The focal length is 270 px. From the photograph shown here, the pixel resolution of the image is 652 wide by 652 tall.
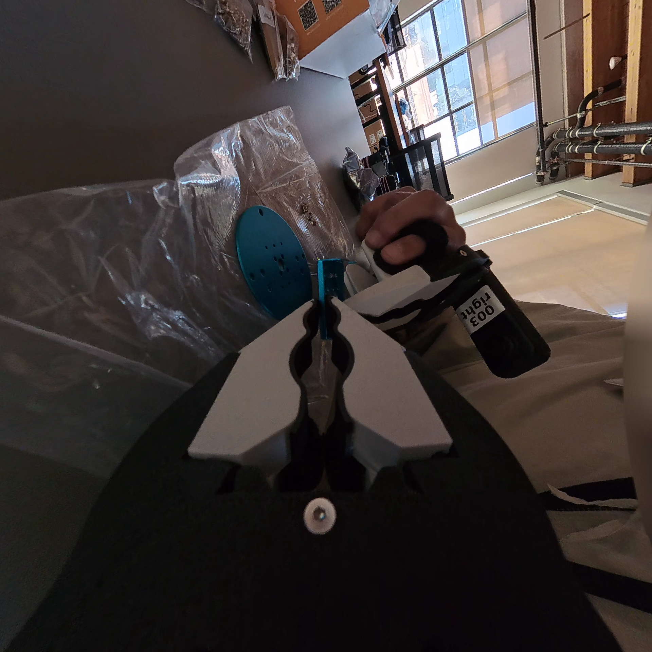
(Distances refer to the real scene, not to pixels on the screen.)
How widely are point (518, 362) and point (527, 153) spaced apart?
673.6 centimetres

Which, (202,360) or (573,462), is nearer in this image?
(202,360)

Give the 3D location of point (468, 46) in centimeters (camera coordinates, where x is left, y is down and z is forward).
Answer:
(-234.6, -461.0, 451.5)

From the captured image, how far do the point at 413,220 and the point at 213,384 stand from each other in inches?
7.09

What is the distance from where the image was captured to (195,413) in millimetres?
73

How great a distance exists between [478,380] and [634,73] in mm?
5107

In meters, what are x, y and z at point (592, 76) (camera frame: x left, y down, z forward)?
(-3.640, -3.404, 3.733)

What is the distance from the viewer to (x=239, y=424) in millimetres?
70

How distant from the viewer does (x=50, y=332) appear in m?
0.076

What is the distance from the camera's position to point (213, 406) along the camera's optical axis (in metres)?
0.075

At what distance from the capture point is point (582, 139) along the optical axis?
4143mm

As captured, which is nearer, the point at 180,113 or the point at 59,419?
the point at 59,419

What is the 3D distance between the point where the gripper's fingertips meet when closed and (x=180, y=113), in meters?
0.118

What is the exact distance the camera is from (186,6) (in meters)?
0.159

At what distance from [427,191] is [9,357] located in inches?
9.05

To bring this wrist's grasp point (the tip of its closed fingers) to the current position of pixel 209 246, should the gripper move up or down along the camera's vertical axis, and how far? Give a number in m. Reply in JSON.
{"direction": "up", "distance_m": 0.025}

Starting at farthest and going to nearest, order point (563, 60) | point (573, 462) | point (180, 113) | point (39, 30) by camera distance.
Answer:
1. point (563, 60)
2. point (573, 462)
3. point (180, 113)
4. point (39, 30)

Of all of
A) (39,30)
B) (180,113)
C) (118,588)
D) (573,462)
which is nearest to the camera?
(118,588)

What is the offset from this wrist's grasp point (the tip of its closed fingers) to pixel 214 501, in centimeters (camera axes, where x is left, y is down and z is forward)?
(2.1, 4.8, -10.1)

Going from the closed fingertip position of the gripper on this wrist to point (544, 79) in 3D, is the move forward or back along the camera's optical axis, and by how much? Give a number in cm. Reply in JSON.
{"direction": "forward", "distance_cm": 422.0}

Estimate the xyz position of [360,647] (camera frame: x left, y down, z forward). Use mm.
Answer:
(-5, 43, 37)

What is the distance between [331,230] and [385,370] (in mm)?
238

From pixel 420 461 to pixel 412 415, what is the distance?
13 mm

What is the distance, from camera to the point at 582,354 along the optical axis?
0.917 feet

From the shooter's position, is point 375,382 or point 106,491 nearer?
point 106,491

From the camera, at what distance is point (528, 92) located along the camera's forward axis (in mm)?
4598

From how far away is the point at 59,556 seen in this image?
0.225 ft
